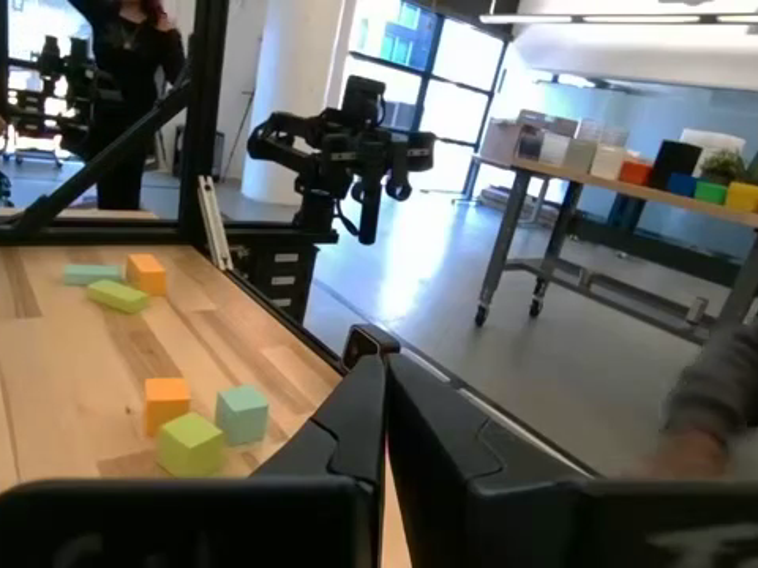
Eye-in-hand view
the light blue block near 240,412 real width - 3.7 cm
the light blue cube near 82,275 vs the light blue block near 240,412 closest - the light blue block
distance from the light blue cube near 82,275 to the orange block near 166,392 - 28.2 cm
